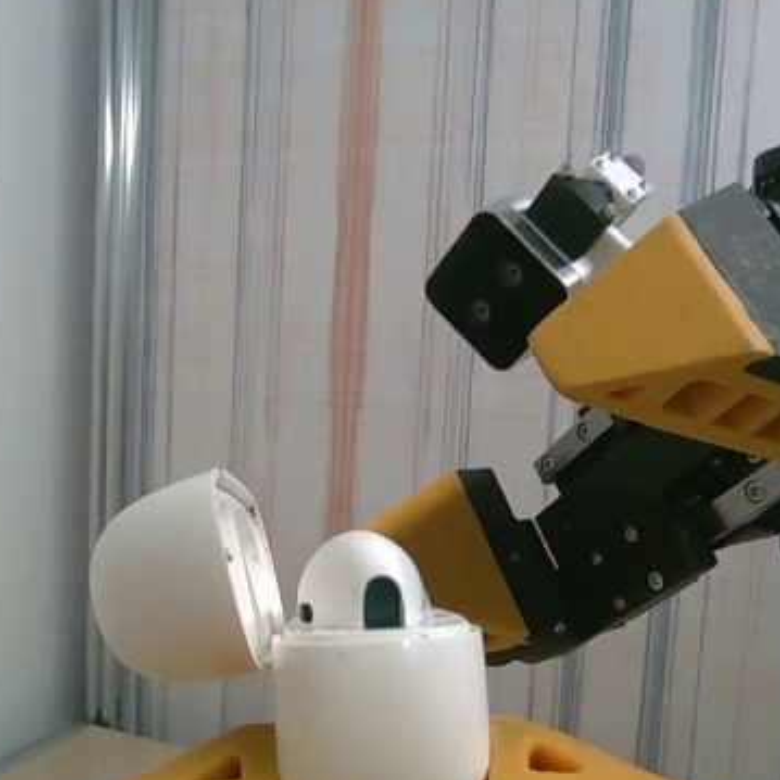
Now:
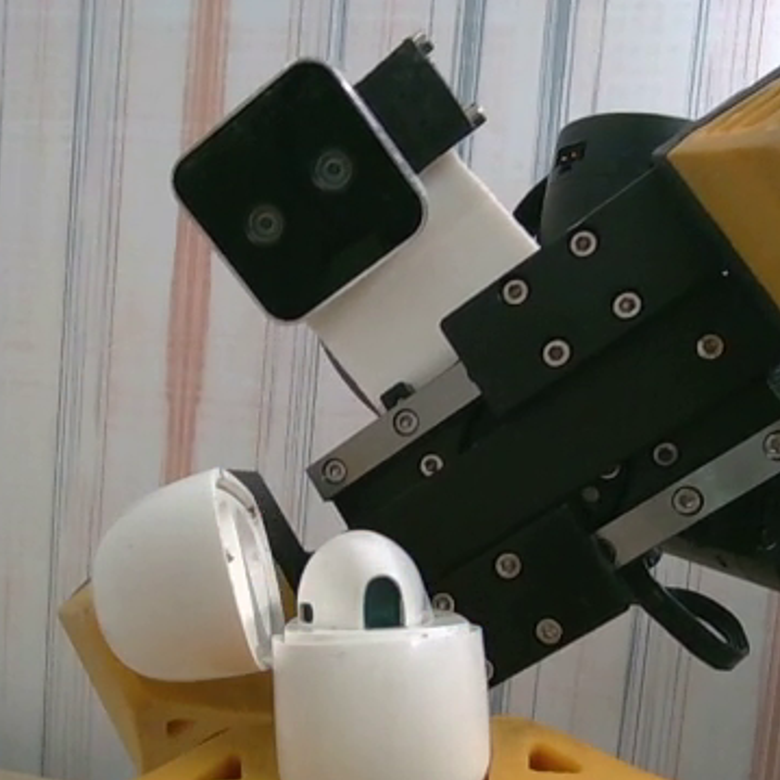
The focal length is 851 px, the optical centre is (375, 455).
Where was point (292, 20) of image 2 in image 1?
[440, 41]
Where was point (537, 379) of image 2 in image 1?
moved
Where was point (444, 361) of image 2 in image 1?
hidden
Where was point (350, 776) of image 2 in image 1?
moved
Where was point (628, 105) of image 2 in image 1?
out of view
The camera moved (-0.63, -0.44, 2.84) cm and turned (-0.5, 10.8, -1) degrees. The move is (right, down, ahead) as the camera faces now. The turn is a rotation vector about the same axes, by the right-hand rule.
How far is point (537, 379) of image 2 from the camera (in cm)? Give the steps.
In image 1: it moved, so can't triangulate
Estimated depth ≈ 16.7 cm
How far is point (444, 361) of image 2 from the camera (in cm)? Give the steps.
In image 1: hidden, so can't triangulate
Estimated depth ≈ 19.3 cm
